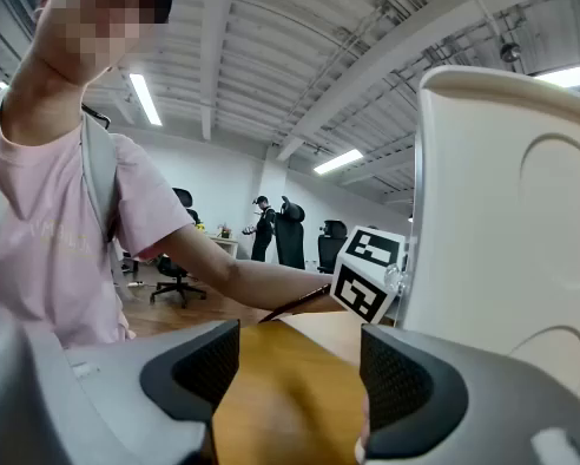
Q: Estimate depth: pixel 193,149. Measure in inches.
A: About 127.2in.
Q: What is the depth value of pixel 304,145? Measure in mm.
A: About 3384mm.
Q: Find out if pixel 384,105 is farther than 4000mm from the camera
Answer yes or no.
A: No.
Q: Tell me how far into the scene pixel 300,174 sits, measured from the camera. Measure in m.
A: About 3.943m.
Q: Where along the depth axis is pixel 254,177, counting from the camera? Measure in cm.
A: About 363.5cm.
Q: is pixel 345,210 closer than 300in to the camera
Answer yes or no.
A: Yes.
